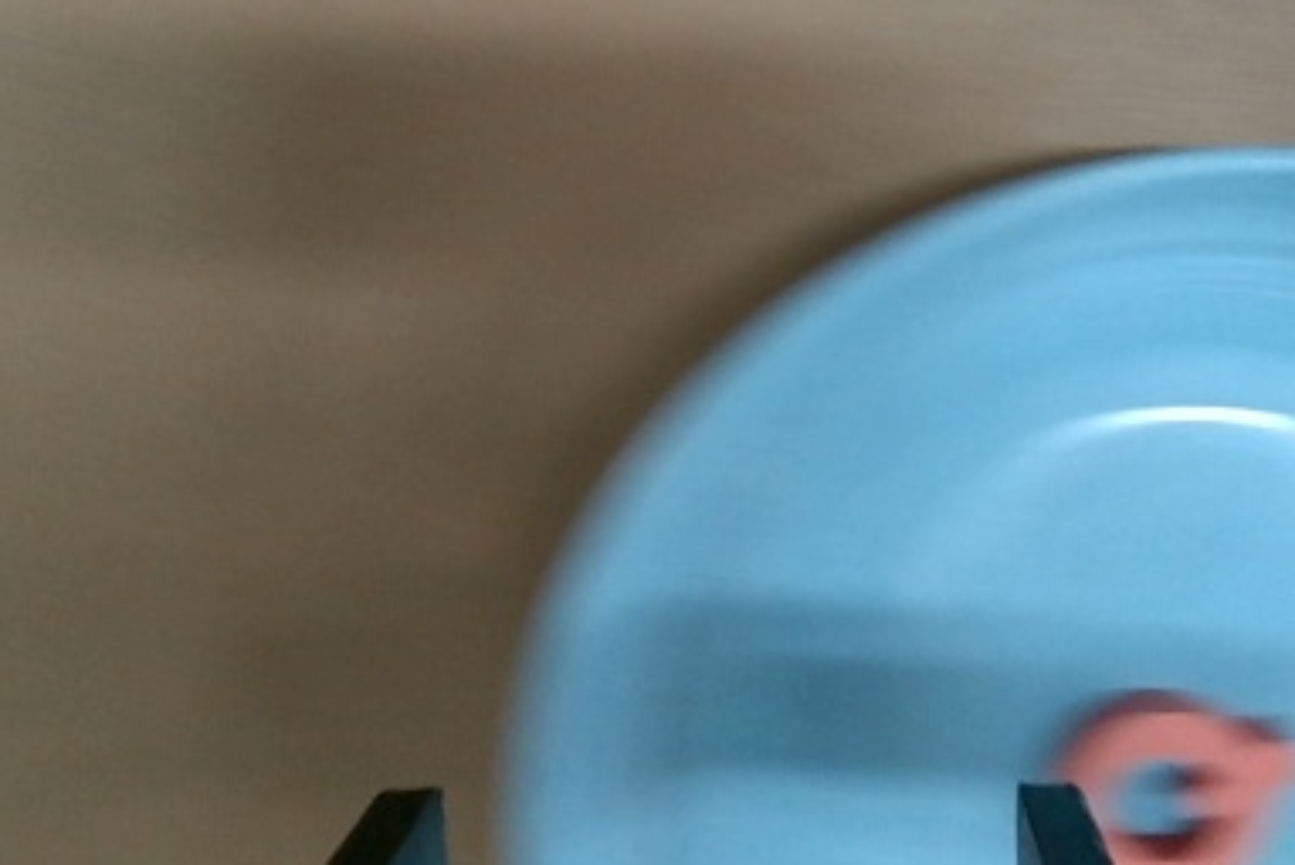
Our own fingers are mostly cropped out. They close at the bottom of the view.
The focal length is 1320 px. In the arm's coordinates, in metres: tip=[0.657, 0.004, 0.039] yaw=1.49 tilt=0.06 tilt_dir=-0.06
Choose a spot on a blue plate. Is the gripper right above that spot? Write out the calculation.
Blue plate: at (1249, 422)
Spot straight below the gripper: (740, 716)
Gap right in the picture ≈ 0.076 m
Gap up in the picture ≈ 0.044 m
Picture right, in the arm's axes = (cos(yaw), sin(yaw)) = (cos(1.49), sin(1.49)) = (0.081, 0.997)
Picture up, in the arm's axes = (-sin(yaw), cos(yaw)) = (-0.997, 0.081)
Move = gap right · picture right + gap up · picture up = 0.076 · (0.081, 0.997) + 0.044 · (-0.997, 0.081) = (-0.038, 0.079) m
New position = tip + move = (0.657, 0.004) + (-0.038, 0.079) = (0.619, 0.083) m
Distance to move = √((-0.038)² + 0.079²) = 0.088 m
Lined up (within 0.02 m)? 0.088 ≥ 0.02, so no
